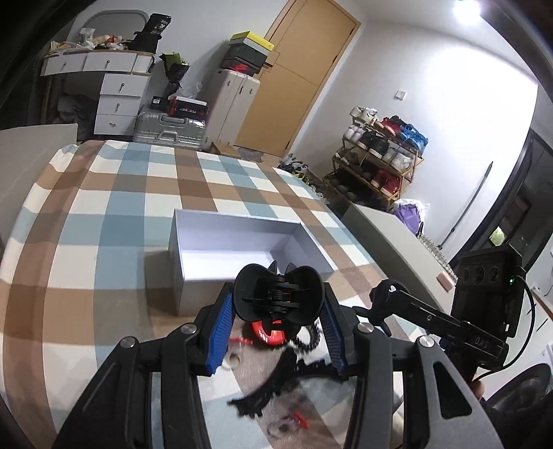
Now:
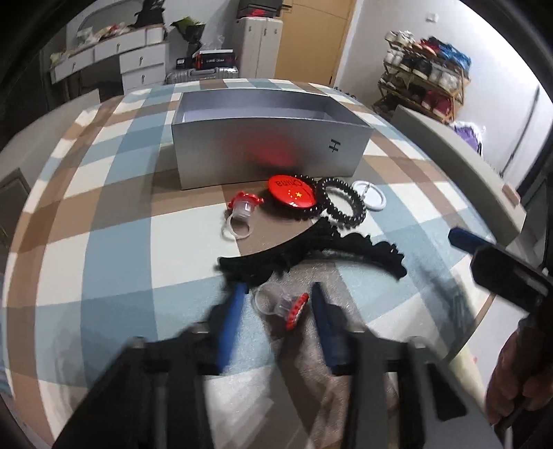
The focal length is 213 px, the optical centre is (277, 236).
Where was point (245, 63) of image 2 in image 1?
[214, 118]
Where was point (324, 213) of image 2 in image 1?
[290, 343]
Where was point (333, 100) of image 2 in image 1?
[302, 228]
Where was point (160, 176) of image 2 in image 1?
[152, 295]
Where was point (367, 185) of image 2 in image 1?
hidden
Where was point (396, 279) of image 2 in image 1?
[339, 384]
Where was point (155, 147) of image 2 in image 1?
[140, 251]
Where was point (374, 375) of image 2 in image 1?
on the gripper
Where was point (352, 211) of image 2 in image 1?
[310, 338]
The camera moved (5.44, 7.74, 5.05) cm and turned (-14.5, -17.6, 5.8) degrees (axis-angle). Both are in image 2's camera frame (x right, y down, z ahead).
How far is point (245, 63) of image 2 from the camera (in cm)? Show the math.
Same point in image 1: (214, 118)
Lens distortion: too large to triangulate
Depth ≈ 115.2 cm
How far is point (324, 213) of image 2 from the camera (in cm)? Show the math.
Same point in image 1: (290, 343)
Lens distortion: too large to triangulate
Depth ≈ 18.2 cm
